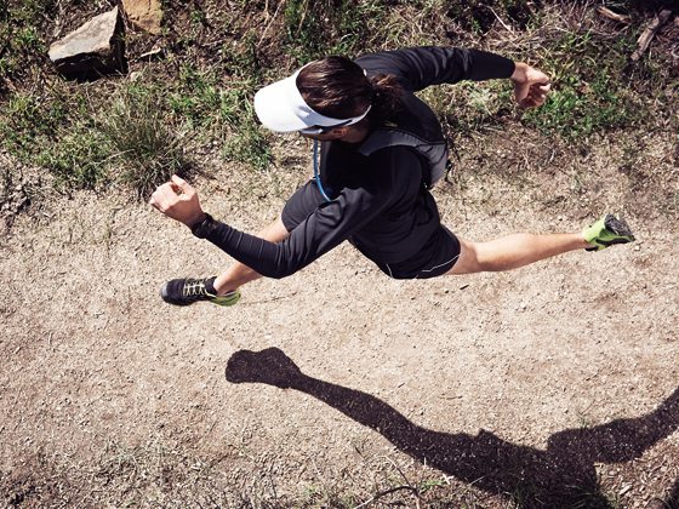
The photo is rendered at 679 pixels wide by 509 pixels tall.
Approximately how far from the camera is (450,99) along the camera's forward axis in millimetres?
4534

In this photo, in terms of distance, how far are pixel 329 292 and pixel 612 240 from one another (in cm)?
164

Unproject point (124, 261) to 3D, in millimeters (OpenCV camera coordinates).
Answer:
(-1333, 41, 4501)

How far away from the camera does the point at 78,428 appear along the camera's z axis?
14.0ft

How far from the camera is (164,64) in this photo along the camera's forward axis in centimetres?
479

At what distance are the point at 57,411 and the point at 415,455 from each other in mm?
2120

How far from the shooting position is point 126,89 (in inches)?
186

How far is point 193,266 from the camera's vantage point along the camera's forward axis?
4.46 meters

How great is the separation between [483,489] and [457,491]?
14 cm

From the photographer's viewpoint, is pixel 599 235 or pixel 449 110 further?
pixel 449 110

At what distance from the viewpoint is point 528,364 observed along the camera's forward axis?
163 inches

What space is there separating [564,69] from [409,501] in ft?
9.15

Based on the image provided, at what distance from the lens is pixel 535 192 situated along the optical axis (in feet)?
14.4

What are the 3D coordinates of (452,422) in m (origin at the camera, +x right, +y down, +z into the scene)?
(0.65, 0.96, 4.13)

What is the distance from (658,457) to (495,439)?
0.90 metres

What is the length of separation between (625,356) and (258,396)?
2128 mm

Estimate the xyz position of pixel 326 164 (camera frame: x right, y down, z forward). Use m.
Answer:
(-0.05, -0.35, 2.80)

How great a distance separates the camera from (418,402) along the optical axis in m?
4.16

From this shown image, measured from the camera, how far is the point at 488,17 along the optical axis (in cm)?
471

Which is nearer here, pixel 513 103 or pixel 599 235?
pixel 599 235
